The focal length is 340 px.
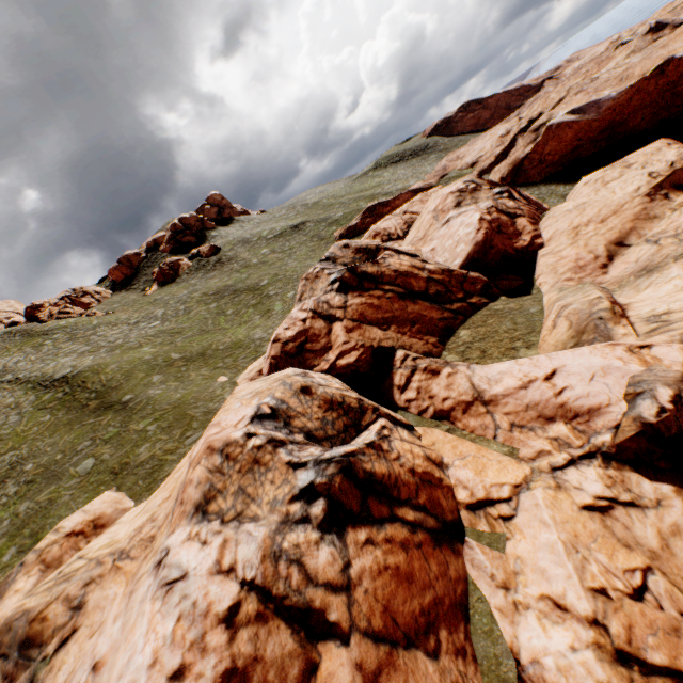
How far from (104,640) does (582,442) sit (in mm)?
17458

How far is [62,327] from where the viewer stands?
155 feet

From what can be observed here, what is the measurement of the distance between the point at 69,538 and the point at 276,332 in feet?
48.1

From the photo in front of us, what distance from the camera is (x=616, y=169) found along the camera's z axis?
2856cm

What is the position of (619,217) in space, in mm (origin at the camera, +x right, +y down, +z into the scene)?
(19296, -8629, 23703)

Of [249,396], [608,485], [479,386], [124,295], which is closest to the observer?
[608,485]

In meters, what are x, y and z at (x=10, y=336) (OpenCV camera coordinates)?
(-45.79, -0.66, 47.19)

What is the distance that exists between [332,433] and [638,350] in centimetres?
1281

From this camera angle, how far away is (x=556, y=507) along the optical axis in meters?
11.9

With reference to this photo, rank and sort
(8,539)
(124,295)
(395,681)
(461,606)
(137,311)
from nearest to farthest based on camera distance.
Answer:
1. (395,681)
2. (461,606)
3. (8,539)
4. (137,311)
5. (124,295)

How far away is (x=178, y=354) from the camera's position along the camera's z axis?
33156 mm

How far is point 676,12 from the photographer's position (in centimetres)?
5550

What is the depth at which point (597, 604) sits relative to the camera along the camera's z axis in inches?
356

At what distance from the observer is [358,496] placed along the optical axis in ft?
36.1

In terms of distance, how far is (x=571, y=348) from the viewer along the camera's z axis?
54.9 ft

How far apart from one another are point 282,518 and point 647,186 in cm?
3197

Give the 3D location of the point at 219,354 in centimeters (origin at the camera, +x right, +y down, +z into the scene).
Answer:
(-1118, 122, 3123)

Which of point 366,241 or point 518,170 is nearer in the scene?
point 366,241

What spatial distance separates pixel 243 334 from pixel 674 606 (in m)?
31.5

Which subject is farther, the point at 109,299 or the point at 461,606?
the point at 109,299

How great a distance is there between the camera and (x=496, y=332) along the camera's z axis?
21219 millimetres

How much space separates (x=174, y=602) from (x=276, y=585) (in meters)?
2.48

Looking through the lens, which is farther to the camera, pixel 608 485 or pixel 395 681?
pixel 608 485
